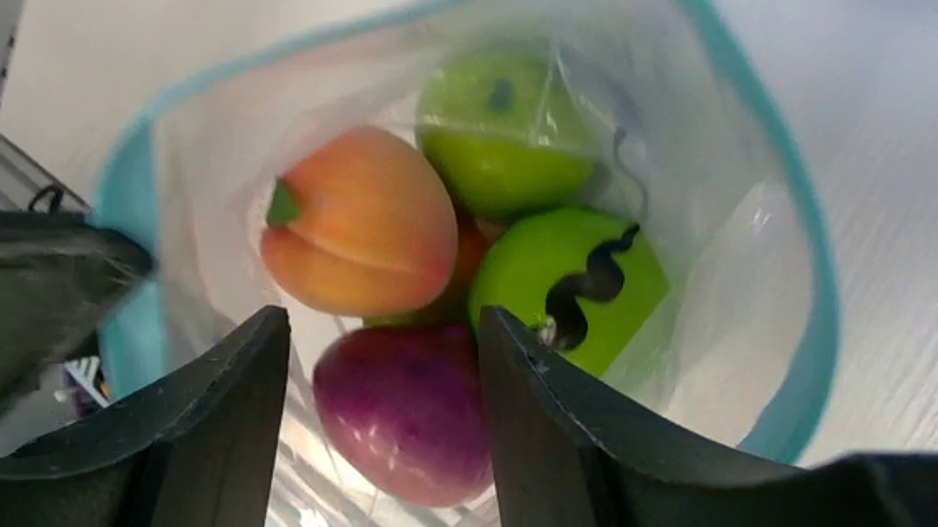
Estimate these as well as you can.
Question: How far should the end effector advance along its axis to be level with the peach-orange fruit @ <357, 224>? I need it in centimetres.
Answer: 6.9 centimetres.

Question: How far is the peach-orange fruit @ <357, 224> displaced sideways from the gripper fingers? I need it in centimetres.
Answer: Left 1.0 centimetres.

